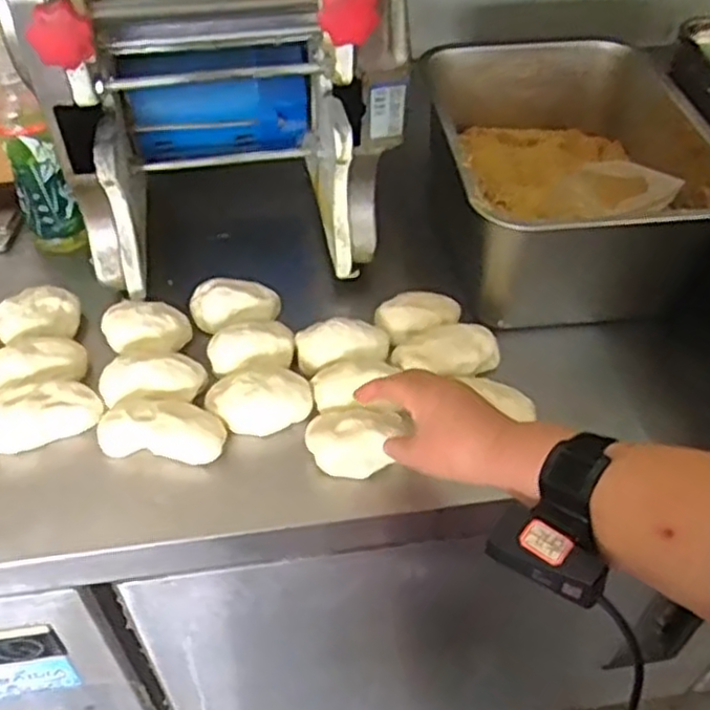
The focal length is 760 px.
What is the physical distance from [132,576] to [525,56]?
0.71 meters

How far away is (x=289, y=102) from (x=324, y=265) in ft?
0.59

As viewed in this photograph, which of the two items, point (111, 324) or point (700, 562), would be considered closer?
point (700, 562)

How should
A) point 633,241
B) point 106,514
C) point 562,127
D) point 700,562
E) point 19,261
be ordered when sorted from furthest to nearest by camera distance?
point 562,127, point 19,261, point 633,241, point 106,514, point 700,562

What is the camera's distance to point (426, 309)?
2.429ft

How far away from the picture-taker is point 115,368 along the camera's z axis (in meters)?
0.68

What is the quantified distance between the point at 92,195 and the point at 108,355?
0.529ft

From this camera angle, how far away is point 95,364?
29.94 inches

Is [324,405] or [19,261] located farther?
[19,261]

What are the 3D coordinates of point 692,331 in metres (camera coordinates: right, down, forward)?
(0.337, -0.023, 0.765)

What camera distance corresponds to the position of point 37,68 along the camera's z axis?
576 millimetres

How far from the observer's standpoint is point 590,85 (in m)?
0.91

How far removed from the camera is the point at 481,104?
935 millimetres

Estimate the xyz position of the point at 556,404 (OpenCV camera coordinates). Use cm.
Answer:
(20.3, 5.0, 76.7)

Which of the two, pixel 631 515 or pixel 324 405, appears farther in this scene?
pixel 324 405

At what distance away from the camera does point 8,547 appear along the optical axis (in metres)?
0.60

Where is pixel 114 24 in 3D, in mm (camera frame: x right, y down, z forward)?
(-194, -267, 614)

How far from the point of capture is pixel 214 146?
0.80 m

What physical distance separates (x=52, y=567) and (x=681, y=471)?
481 mm

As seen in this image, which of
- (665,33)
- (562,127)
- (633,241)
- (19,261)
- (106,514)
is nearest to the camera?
(106,514)

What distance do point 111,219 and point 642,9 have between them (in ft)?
3.08

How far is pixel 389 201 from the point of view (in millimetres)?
993

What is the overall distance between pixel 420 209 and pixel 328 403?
39.6 centimetres
